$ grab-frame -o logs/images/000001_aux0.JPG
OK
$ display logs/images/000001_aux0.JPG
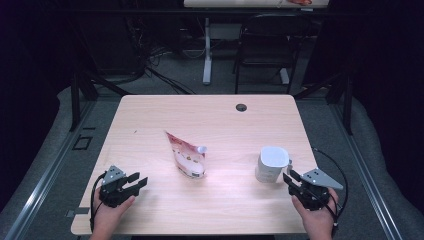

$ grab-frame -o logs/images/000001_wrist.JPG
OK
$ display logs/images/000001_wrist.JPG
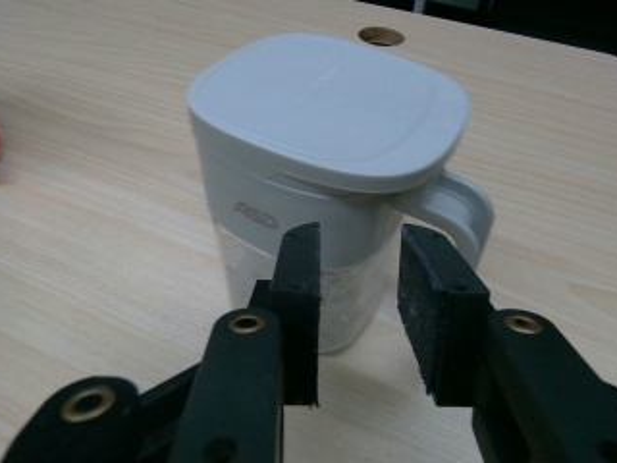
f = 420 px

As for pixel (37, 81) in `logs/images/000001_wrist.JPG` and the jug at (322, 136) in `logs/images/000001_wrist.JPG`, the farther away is pixel (37, 81) in `logs/images/000001_wrist.JPG`.
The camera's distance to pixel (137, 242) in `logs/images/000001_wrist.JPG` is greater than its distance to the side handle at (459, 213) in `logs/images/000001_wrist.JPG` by 10.8 centimetres.
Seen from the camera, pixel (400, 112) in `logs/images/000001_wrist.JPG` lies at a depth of 13.3 centimetres.
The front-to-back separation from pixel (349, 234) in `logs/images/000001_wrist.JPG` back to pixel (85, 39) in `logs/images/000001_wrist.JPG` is 27.8 centimetres.
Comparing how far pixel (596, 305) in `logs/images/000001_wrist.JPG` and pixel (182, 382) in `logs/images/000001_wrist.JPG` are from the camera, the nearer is pixel (182, 382) in `logs/images/000001_wrist.JPG`.
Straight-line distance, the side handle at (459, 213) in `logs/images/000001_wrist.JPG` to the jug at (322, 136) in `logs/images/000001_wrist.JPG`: 5.2 centimetres.
